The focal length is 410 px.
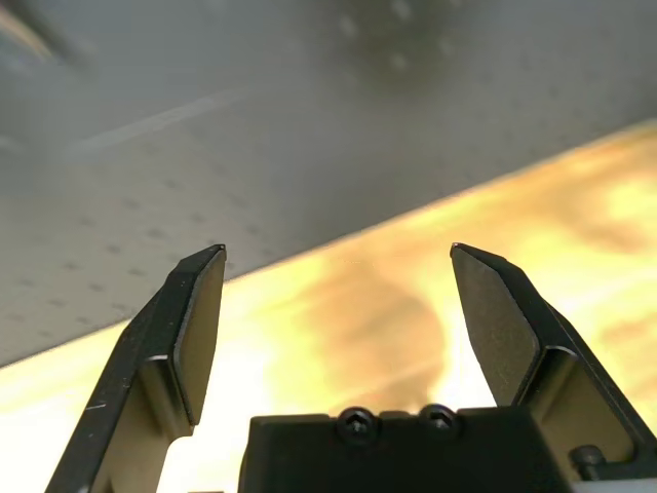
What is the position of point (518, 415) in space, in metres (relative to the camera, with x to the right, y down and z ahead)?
(0.031, 0.027, 0.064)

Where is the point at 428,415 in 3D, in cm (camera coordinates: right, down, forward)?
(1.6, 2.7, 6.5)

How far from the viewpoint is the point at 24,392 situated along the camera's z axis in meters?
0.273

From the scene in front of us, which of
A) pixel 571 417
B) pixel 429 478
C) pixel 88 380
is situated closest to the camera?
pixel 429 478

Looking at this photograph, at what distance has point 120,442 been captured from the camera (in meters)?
0.065

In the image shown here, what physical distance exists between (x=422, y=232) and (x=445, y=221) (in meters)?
0.017

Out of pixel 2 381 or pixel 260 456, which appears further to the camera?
pixel 2 381

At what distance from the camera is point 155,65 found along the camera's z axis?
0.154 metres

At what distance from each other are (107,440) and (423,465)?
48 millimetres

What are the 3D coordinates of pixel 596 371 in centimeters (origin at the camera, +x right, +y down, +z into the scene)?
(5.0, 2.3, 7.5)

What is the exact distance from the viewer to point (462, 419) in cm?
6.4

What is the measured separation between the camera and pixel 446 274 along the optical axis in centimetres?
26.6

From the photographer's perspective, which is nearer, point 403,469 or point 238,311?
point 403,469

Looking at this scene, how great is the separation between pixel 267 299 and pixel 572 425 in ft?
0.727

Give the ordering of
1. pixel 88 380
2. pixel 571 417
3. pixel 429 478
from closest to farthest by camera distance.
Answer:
pixel 429 478, pixel 571 417, pixel 88 380

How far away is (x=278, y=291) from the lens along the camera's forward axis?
10.99 inches

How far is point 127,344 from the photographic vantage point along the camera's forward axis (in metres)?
0.078

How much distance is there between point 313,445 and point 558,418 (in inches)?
2.11

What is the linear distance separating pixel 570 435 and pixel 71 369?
29.9cm

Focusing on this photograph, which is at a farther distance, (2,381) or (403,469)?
(2,381)

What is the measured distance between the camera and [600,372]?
7.5 cm

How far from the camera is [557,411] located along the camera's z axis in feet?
0.267
